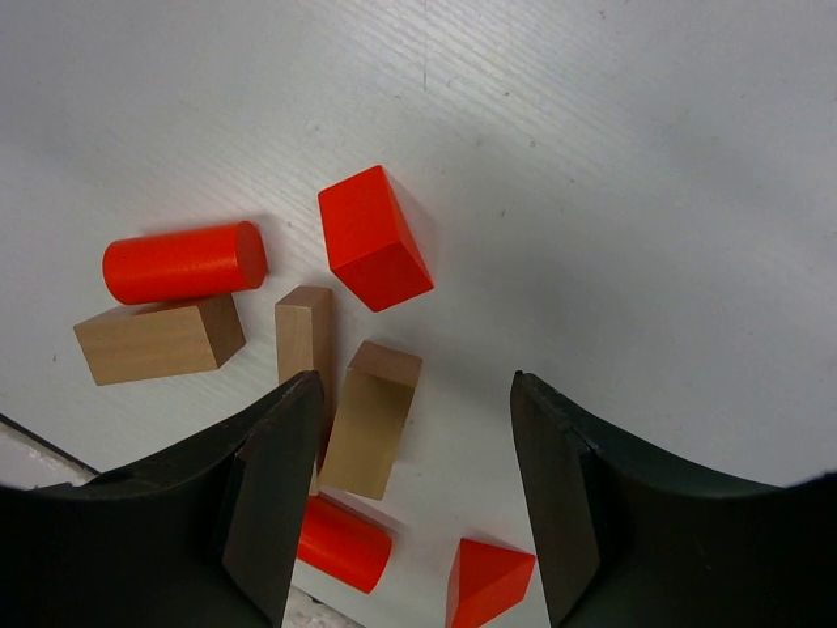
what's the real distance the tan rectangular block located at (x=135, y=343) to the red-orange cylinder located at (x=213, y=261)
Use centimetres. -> 4.3
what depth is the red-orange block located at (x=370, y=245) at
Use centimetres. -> 16.5
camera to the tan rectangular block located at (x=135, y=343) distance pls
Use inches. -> 7.1
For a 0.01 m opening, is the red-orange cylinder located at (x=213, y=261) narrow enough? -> no
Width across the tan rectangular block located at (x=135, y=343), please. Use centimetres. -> 2.5
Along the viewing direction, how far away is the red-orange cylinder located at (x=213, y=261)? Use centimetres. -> 16.9
